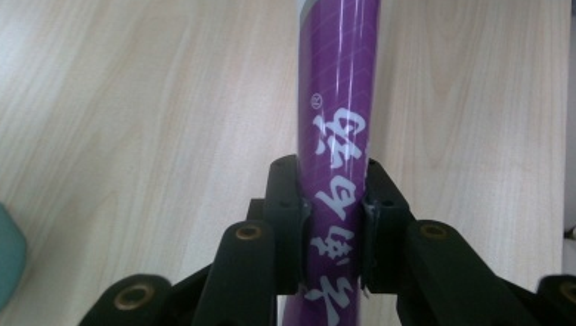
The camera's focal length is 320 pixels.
Q: How far is the spot at [358, 264] from the spot at [133, 196], in millimetres? Answer in a sentence.
A: The distance from the spot at [358, 264] to the spot at [133, 196] is 136 mm.
Q: How far is the spot at [126, 53] from the spot at [390, 264], in millimetres? Answer in a sentence.
A: The distance from the spot at [126, 53] to the spot at [390, 264] is 193 mm.
Q: How far is the spot at [229, 12] from the spot at [557, 211], in millimetres? Answer in a sentence.
A: The distance from the spot at [229, 12] to the spot at [557, 211] is 218 mm.
Q: What depth would a depth sensor at the camera report for the spot at [126, 53], in millimetres? Tell me briefly.
A: The spot at [126, 53] sits 194 mm from the camera.
Q: Check whether the spot at [260, 291] lies at a greater depth than the spot at [133, 196]. Answer yes or no.
A: no
Q: Estimate the camera's range to the spot at [229, 12]. Use millimetres. Answer in a sentence.
A: The camera's distance to the spot at [229, 12] comes out to 200 mm.
Q: Please report how much more distance separates the camera from the spot at [557, 211] than from the spot at [390, 264]. Use millimetres. Answer in a sentence.
A: Relative to the spot at [390, 264], the spot at [557, 211] is further back by 86 mm.
Q: Need depth of the spot at [358, 264] from the camera. Use millimetres. Tell me briefly.
A: The spot at [358, 264] is at a depth of 85 mm.
